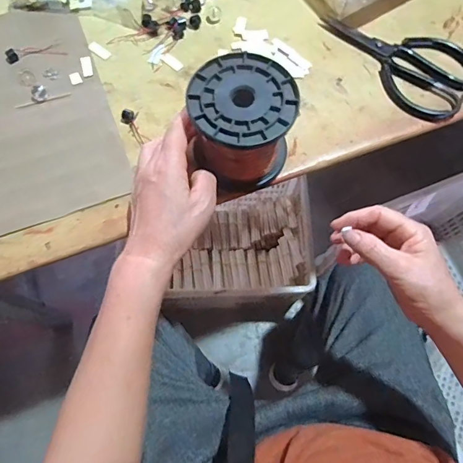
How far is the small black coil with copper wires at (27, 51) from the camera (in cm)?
46.3
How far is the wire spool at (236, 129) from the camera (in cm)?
39.1
